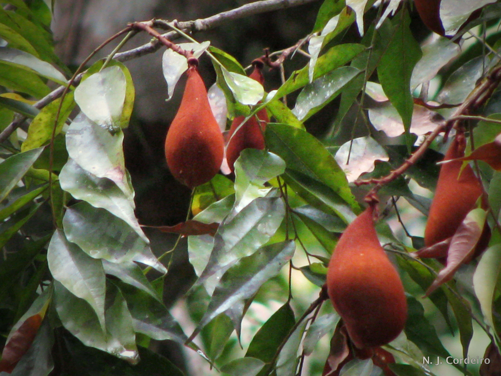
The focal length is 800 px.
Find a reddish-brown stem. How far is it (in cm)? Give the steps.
Location: (404, 165)
Edges: (365, 196), (445, 129)
Apparent span = sqrt((445 - 365)^2 + (196 - 129)^2) = 104 px
Real span ≈ 5.6 cm
Distance = focal length * real span / apparent span = 800 * 5.6 / 104 = 43.1 cm
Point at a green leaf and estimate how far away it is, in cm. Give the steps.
Location: (400, 67)
Edges: (403, 7), (405, 130)
Apparent span = sqrt((405 - 403)^2 + (130 - 7)^2) = 123 px
Real span ≈ 8.5 cm
Distance = focal length * real span / apparent span = 800 * 8.5 / 123 = 55.3 cm
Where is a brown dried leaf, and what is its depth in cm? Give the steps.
Location: (461, 246)
Edges: (428, 295), (483, 210)
Apparent span = sqrt((483 - 428)^2 + (295 - 210)^2) = 101 px
Real span ≈ 5.3 cm
Distance = focal length * real span / apparent span = 800 * 5.3 / 101 = 42.0 cm
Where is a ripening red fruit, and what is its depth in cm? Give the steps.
Location: (365, 286)
Edges: (352, 222), (379, 345)
Apparent span = sqrt((379 - 352)^2 + (345 - 222)^2) = 126 px
Real span ≈ 6.4 cm
Distance = focal length * real span / apparent span = 800 * 6.4 / 126 = 40.6 cm
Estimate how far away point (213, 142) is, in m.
0.478
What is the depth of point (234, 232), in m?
0.486
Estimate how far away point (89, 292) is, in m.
0.481
